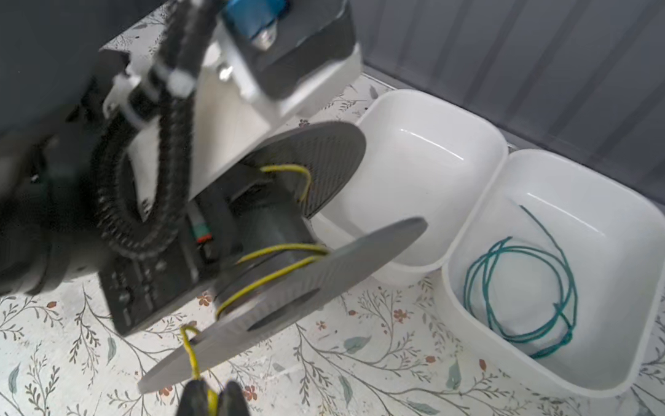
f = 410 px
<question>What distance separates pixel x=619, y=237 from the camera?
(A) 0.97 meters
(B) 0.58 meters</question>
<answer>B</answer>
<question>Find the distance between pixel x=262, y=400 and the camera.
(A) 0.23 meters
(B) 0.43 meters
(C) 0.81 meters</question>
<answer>B</answer>
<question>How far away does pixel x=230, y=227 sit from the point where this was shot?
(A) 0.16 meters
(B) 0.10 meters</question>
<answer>A</answer>
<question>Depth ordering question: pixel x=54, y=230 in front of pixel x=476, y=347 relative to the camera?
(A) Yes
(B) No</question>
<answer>A</answer>
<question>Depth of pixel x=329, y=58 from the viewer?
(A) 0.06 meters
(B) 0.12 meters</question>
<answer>B</answer>
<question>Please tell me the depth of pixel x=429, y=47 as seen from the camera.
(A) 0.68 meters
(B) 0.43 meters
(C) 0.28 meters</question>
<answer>A</answer>
